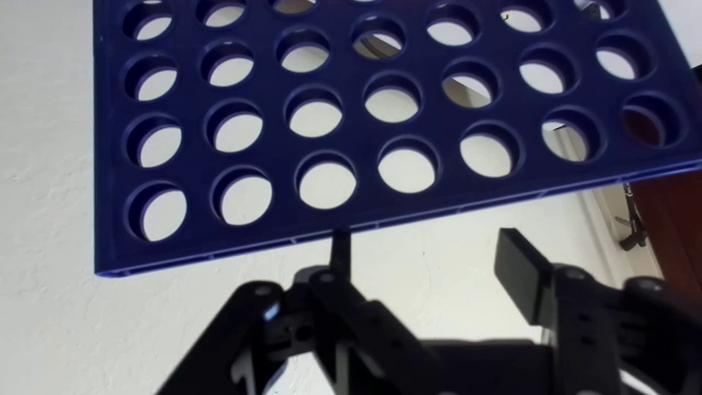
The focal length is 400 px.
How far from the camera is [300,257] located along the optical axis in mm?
355

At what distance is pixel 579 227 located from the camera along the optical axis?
43.08 inches

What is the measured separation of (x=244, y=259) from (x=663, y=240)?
4.902ft

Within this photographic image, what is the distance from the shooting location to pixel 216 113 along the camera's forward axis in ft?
0.574

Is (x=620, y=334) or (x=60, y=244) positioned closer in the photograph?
(x=620, y=334)

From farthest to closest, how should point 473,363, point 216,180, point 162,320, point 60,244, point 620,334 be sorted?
1. point 162,320
2. point 60,244
3. point 216,180
4. point 620,334
5. point 473,363

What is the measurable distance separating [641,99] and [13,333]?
31.6 cm

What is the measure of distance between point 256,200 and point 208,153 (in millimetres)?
173

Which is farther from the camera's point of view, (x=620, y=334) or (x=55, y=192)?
(x=55, y=192)

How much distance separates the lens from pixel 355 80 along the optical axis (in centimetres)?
17.4

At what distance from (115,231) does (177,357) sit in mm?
131

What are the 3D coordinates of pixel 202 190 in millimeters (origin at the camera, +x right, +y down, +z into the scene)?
(-61, -4, 162)

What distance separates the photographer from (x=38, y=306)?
214 mm

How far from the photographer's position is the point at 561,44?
0.176 metres

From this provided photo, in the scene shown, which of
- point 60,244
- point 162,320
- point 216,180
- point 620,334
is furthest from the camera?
point 162,320

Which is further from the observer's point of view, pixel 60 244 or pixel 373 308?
pixel 60 244

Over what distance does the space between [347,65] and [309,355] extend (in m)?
0.239

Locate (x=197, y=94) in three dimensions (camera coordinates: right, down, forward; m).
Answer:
(-0.068, -0.046, 0.174)

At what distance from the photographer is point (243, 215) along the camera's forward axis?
1.068 ft

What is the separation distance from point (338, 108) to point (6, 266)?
193 millimetres

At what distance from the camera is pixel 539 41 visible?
0.177m

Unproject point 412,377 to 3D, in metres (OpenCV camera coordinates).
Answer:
(0.011, 0.033, 0.075)

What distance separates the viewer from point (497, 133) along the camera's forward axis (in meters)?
0.173
